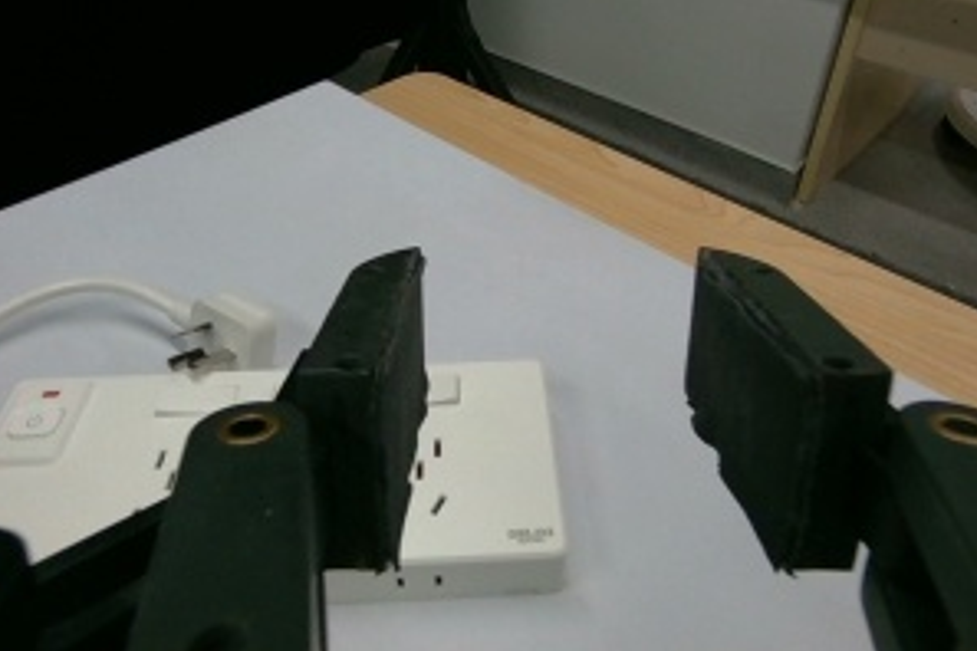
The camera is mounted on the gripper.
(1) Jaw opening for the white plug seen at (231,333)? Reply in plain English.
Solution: I'd put it at 3.1 cm.
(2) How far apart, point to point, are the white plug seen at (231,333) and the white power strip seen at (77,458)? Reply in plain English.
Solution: roughly 7.2 cm
